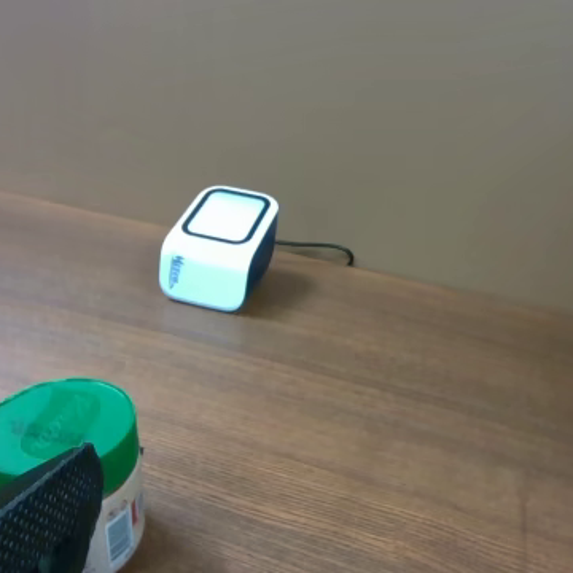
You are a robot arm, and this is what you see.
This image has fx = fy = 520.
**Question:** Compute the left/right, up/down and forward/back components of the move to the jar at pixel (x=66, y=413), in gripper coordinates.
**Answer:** Left: 13.2 cm, then down: 8.1 cm, then forward: 11.8 cm.

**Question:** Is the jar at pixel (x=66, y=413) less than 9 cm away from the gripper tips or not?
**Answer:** No.

